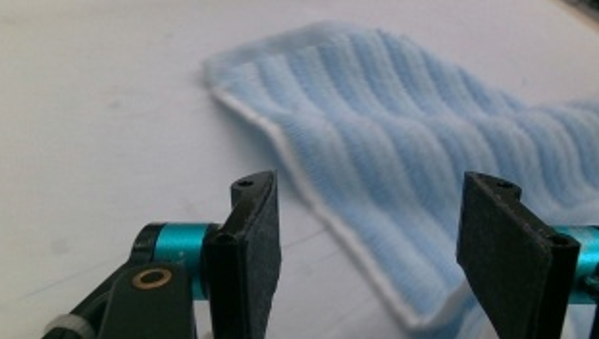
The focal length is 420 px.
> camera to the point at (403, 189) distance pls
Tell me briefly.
Roughly 18 centimeters from the viewpoint.
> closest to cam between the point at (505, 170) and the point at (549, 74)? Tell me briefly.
Closer: the point at (505, 170)
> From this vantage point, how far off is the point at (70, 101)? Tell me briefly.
About 18 centimeters.
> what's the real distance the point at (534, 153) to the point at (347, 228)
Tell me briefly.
About 11 centimeters.
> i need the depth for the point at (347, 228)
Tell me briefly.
Depth: 17 centimeters.
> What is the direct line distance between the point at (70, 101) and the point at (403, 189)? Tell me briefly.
Estimated: 15 centimeters.
